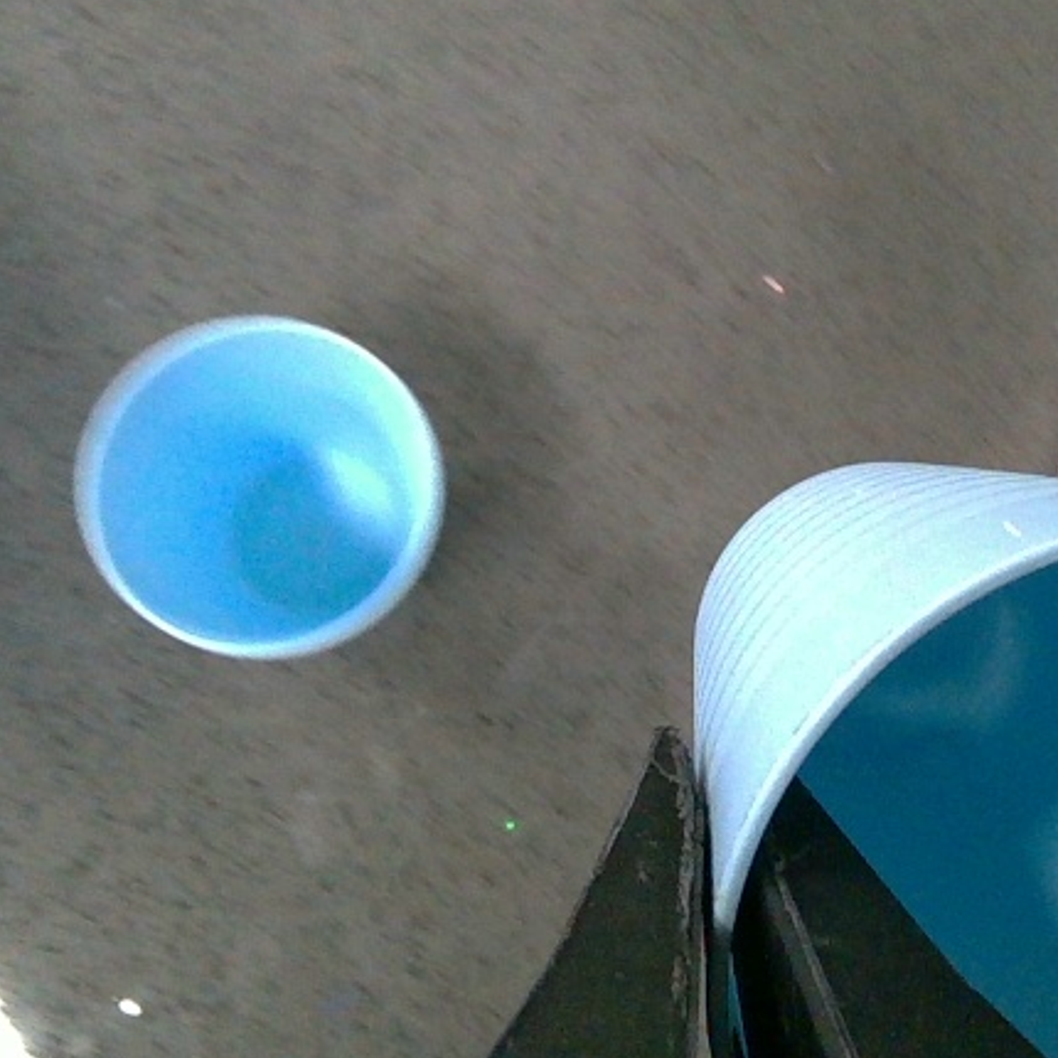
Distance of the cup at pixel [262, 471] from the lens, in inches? 11.5 inches
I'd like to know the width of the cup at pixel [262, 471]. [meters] 0.080 meters
